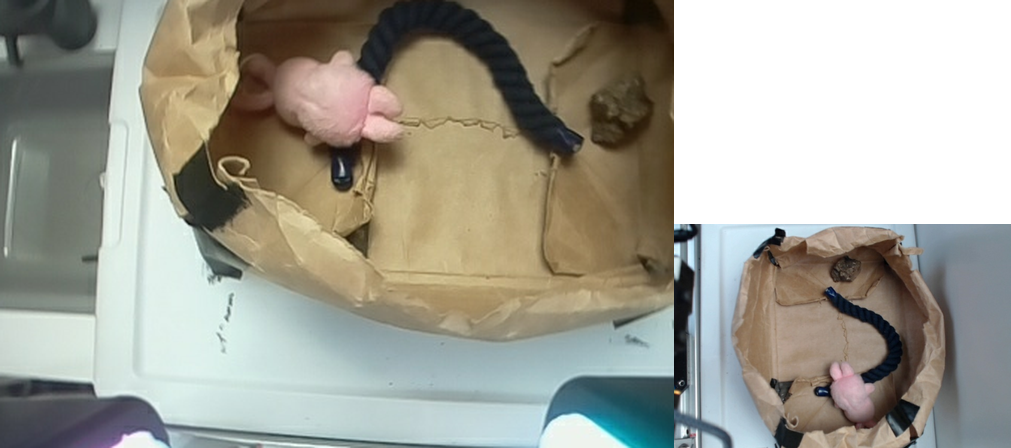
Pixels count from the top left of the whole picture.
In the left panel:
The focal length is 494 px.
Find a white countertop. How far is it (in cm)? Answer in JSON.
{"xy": [334, 366], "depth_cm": 29.0}
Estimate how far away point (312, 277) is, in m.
0.17
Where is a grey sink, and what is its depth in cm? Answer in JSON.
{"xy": [12, 219], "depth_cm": 40.3}
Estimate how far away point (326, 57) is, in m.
0.30
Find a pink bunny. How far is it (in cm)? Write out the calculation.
Location: (329, 99)
Opposite edges: (317, 62), (317, 143)
Apparent size = 143 − 62 = 81 px
Physical size ≈ 4.4 cm
Distance = focal length × physical size ÷ apparent size = 494 × 4.4 ÷ 81 = 26.8 cm
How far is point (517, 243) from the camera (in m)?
0.28
